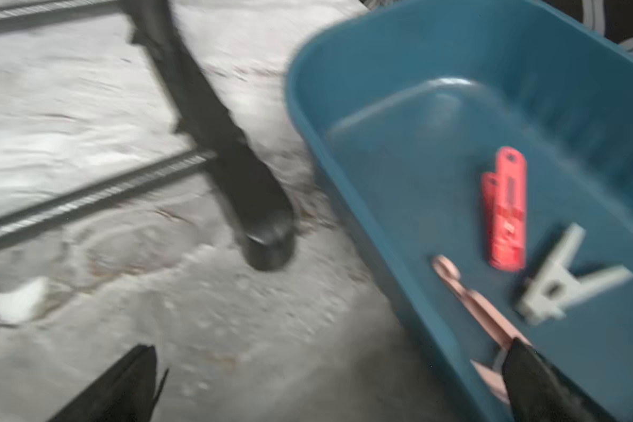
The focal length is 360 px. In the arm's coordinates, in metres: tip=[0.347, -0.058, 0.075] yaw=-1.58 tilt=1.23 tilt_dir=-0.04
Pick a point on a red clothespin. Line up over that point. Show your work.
Red clothespin: pixel (505, 185)
Going straight down, the gripper lands at: (319, 419)
Gap right in the picture: about 0.092 m
Gap up in the picture: about 0.096 m
Picture right, in the arm's axes = (cos(yaw), sin(yaw)) = (cos(-1.58), sin(-1.58)) = (-0.009, -1.000)
Picture up, in the arm's axes = (-sin(yaw), cos(yaw)) = (1.000, -0.009)
Move = gap right * picture right + gap up * picture up = 0.092 * (-0.009, -1.000) + 0.096 * (1.000, -0.009) = (0.095, -0.093) m
Target = tip + move = (0.347, -0.058) + (0.095, -0.093) = (0.442, -0.151) m
Length of the move = sqrt(0.095^2 + (-0.093)^2) = 0.133 m
Lined up to begin with (within 0.02 m)? 0.133 >= 0.02, so no
